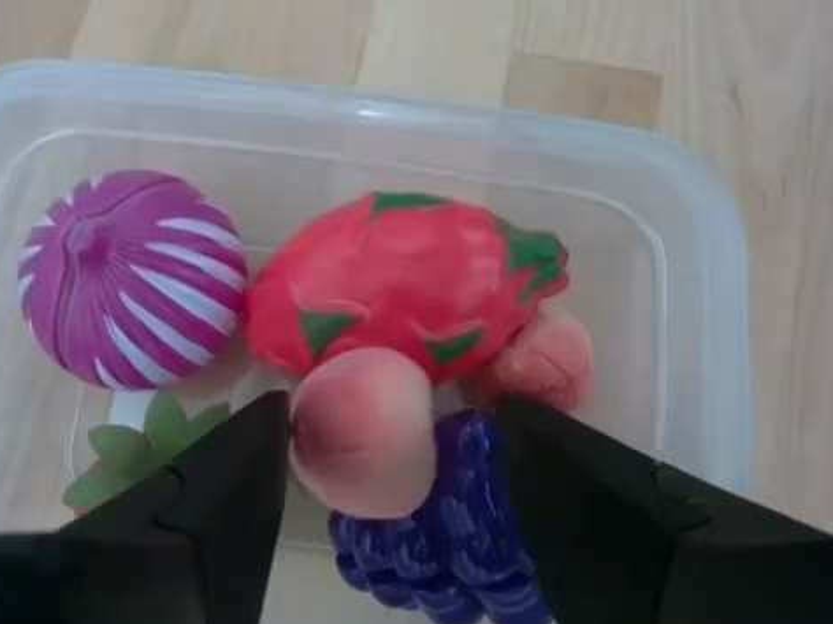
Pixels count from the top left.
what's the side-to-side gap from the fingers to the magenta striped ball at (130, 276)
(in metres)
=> It's 0.057 metres left.
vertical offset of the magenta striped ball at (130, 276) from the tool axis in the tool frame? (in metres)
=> It's 0.022 metres up in the gripper's frame.
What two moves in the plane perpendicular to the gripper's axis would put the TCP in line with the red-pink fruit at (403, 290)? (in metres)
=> It's 0.002 metres right and 0.021 metres up.
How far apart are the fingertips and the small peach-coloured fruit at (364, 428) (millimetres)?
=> About 8 millimetres straight-line.
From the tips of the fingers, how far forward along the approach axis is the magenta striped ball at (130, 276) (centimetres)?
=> Approximately 2.4 centimetres.
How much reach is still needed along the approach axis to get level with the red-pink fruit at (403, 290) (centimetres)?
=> About 1.6 centimetres, forward only.
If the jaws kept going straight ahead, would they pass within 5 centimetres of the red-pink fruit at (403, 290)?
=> Yep.
